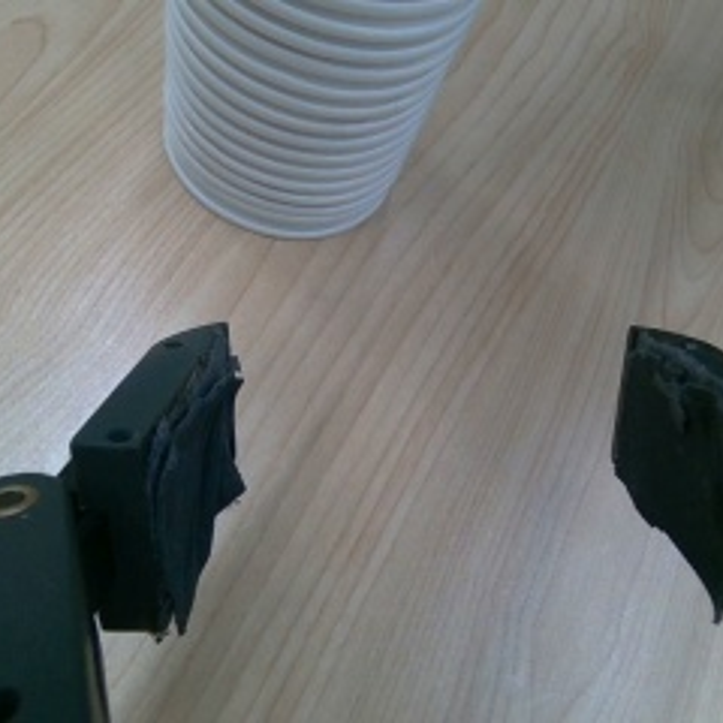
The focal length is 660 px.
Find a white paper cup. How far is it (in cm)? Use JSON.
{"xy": [302, 79], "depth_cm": 14.0}
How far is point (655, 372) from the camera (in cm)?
7.9
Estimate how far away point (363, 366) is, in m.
0.180
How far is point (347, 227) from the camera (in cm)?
19.6
